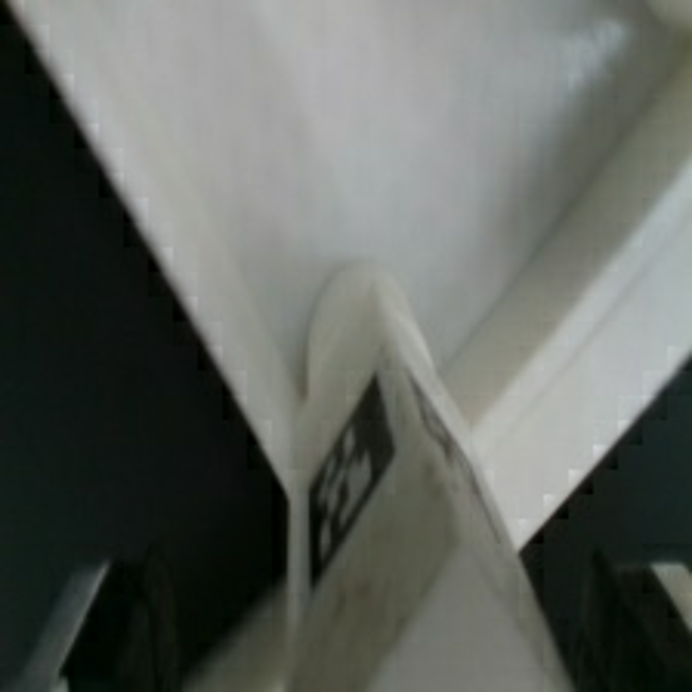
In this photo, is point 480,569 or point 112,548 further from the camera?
point 112,548

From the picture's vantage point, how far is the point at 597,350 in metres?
0.132

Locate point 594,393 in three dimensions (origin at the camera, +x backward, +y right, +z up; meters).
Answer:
(-0.134, 0.067, -0.008)

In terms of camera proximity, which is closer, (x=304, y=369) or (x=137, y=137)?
(x=137, y=137)

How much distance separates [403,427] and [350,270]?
0.244 ft

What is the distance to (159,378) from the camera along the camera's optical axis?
14.7 cm

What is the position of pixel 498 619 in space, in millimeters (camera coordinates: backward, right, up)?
(-59, 18, -19)

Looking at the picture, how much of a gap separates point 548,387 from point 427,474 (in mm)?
77

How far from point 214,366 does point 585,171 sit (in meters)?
0.117

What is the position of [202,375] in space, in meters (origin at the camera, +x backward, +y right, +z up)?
(-0.148, -0.045, -0.006)

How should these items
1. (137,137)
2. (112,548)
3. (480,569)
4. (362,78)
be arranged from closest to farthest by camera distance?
1. (480,569)
2. (137,137)
3. (362,78)
4. (112,548)

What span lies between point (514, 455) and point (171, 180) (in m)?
0.100

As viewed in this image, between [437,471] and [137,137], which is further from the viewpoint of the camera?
[137,137]

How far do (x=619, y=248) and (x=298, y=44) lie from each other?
3.54 inches

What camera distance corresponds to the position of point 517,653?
0.060m

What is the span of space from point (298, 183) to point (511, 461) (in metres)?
0.074

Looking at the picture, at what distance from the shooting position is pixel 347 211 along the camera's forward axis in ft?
0.467

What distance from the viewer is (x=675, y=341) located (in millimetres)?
134

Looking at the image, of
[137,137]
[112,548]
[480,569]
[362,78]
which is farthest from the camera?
[112,548]

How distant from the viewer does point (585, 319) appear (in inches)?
5.10

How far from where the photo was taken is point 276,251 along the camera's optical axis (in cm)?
14.2

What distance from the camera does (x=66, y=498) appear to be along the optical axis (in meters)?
0.151

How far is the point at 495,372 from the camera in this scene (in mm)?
136
